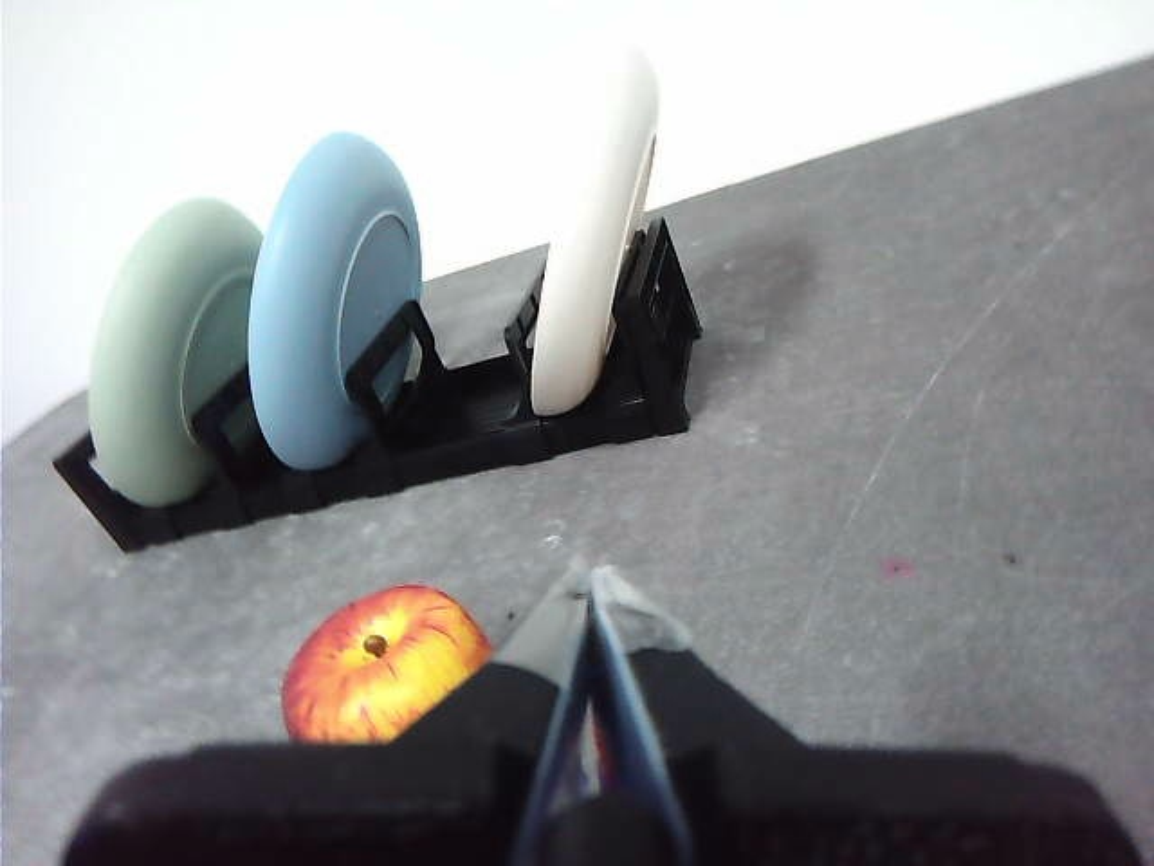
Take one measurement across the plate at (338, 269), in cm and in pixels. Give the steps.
Real size ≈ 17.6 cm
Opposite edges: (274, 451), (383, 153)
Size in pixels = √((383 − 274)² + (451 − 153)²) = 317 px
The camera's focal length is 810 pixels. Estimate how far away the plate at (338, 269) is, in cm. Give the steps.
Distance from the camera = focal length × real size ÷ size in pixels = 810 × 17.6 ÷ 317 = 45.0 cm
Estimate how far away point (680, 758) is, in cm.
7.4
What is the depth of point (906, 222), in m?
0.540
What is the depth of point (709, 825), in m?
0.062
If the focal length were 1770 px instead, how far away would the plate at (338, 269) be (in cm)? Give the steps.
Distance from the camera = focal length × real size ÷ size in pixels = 1770 × 17.6 ÷ 317 = 98.3 cm
